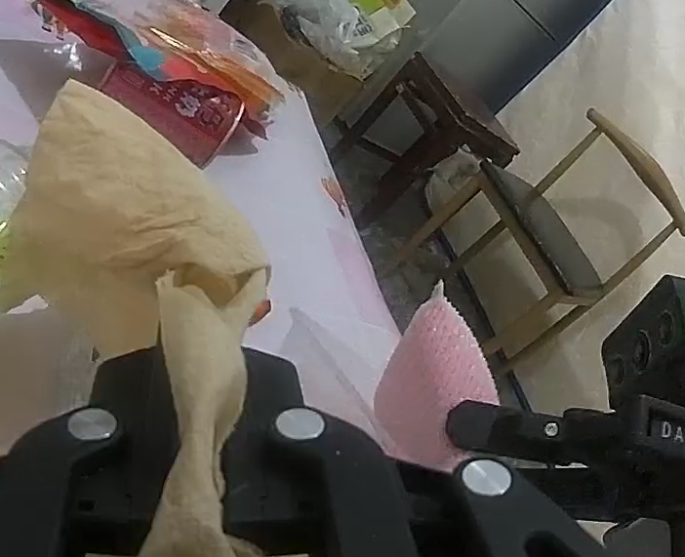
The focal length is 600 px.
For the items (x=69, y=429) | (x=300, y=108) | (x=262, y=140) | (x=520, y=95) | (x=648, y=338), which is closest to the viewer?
(x=69, y=429)

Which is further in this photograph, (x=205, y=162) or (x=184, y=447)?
(x=205, y=162)

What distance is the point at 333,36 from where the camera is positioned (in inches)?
62.20

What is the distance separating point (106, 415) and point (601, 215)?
1854 millimetres

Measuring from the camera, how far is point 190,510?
0.244 feet

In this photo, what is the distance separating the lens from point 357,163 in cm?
200.2

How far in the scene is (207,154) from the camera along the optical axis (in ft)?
1.27

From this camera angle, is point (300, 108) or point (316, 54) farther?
point (316, 54)

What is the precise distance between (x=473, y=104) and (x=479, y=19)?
402 mm

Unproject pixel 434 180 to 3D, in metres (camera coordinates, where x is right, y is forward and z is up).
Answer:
(0.331, 2.094, 0.333)

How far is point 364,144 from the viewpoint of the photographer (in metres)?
2.08

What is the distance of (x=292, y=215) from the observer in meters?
0.47

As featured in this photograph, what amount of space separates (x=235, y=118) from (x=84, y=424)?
1.084 ft

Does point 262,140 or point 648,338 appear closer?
point 648,338

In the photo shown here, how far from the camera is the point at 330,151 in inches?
72.89

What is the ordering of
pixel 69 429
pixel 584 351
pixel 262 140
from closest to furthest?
pixel 69 429 < pixel 262 140 < pixel 584 351

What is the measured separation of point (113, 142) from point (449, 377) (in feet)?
0.57

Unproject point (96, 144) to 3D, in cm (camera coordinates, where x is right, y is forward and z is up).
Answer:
(-5.6, 12.6, 3.0)

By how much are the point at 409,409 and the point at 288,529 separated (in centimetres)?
18.4

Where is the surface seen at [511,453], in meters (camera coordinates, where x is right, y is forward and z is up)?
(0.067, 0.220, -0.068)

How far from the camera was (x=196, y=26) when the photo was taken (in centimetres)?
44.2

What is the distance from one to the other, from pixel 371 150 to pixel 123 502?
2.09 m

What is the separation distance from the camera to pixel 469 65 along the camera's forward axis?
6.541 feet
